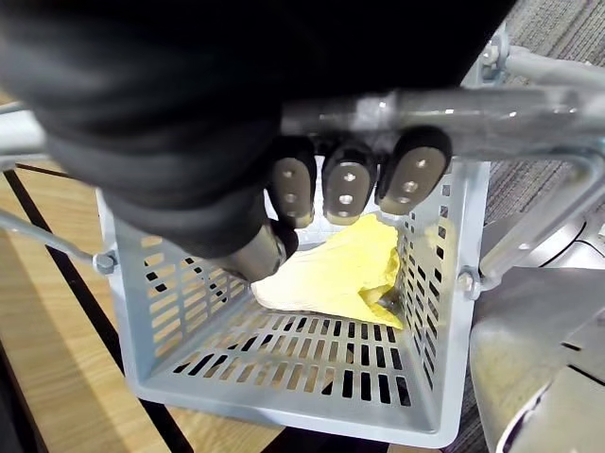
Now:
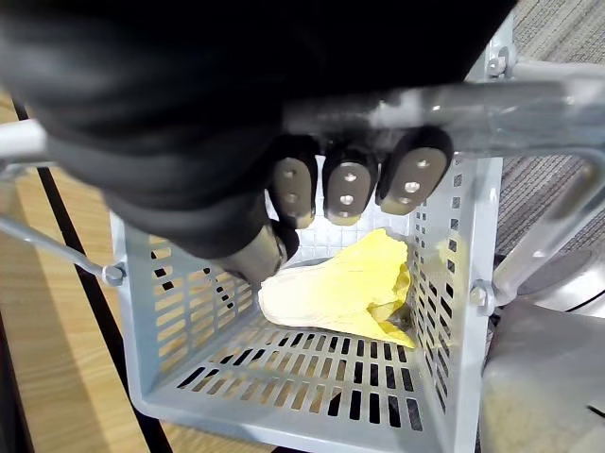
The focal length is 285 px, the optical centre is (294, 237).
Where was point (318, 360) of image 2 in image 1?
[311, 342]
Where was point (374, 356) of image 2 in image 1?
[365, 337]
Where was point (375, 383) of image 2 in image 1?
[366, 363]
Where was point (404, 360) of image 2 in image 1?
[393, 340]
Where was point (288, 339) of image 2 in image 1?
[281, 323]
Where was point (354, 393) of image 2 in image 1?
[346, 372]
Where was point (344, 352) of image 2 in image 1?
[336, 334]
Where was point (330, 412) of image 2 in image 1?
[324, 391]
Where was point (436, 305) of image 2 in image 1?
[424, 288]
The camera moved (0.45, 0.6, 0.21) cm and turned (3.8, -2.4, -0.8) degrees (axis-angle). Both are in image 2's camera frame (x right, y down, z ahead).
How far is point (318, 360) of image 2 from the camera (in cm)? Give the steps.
In image 1: (311, 342)
Lens distortion: small
Without the rotation = (311, 342) rotated by (-3.8, 2.4, 0.8) degrees = (322, 365)
Shift in y = 365 - 360 = 5 px, too small to triangulate
Estimated depth ≈ 29.9 cm
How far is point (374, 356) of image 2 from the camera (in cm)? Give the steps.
In image 1: (365, 337)
Lens distortion: small
Without the rotation = (365, 337) rotated by (-3.8, 2.4, 0.8) degrees = (378, 361)
Shift in y = 361 - 356 = 5 px, too small to triangulate
Estimated depth ≈ 30.2 cm
